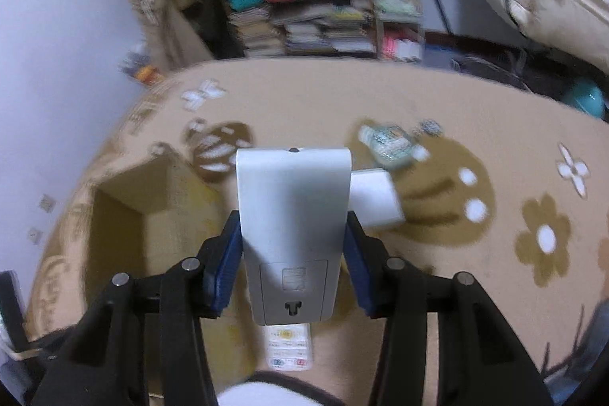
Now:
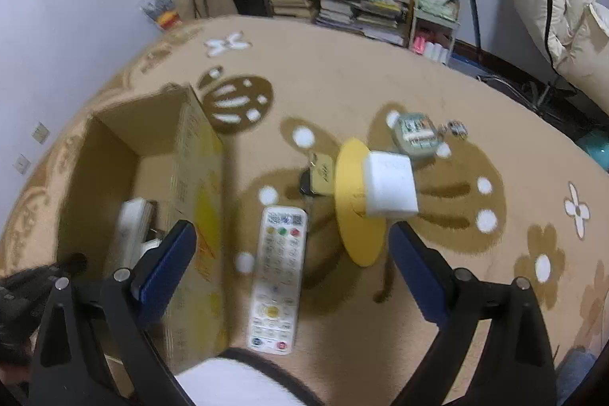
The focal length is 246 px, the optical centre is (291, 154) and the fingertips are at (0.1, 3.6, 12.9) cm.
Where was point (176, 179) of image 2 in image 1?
[176, 235]
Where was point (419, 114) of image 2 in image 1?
[389, 123]
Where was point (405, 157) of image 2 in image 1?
[381, 171]
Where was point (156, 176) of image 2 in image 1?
[159, 232]
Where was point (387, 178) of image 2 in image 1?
[366, 195]
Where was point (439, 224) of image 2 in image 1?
[428, 225]
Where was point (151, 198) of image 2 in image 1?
[160, 250]
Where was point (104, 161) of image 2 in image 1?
[112, 224]
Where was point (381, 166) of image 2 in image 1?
[358, 185]
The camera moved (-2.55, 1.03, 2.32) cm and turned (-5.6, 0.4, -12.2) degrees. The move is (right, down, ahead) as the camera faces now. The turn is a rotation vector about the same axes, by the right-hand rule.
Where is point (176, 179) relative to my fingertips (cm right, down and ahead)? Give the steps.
Same point in image 1: (176, 235)
Lens distortion: too large to triangulate
Depth ≈ 16.2 cm
Right of the camera ≈ -8.3 cm
Down from the camera ≈ 1.8 cm
Offset = (right, down, depth) − fingertips = (-8.3, 1.8, 16.2) − (0.1, 3.6, 12.9) = (-8.4, -1.8, 3.3) cm
Between the fingers? no
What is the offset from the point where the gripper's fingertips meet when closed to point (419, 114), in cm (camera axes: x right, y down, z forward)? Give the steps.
Same point in image 1: (389, 123)
Lens distortion: too large to triangulate
Depth ≈ 27.1 cm
Right of the camera ≈ 15.8 cm
Down from the camera ≈ -5.0 cm
Offset = (right, down, depth) − fingertips = (15.8, -5.0, 27.1) − (0.1, 3.6, 12.9) = (15.7, -8.6, 14.2) cm
Between the fingers? no
